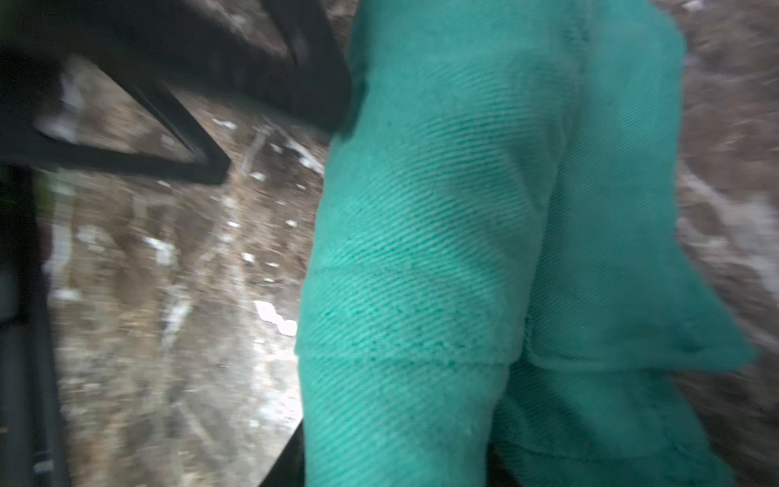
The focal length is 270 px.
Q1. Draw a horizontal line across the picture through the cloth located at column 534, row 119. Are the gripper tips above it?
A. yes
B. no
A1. B

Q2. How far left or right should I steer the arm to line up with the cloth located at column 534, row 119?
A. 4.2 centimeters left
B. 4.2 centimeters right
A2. B

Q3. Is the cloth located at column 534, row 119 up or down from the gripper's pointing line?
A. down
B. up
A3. B

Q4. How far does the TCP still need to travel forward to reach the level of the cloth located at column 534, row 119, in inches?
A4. 0.9 inches.

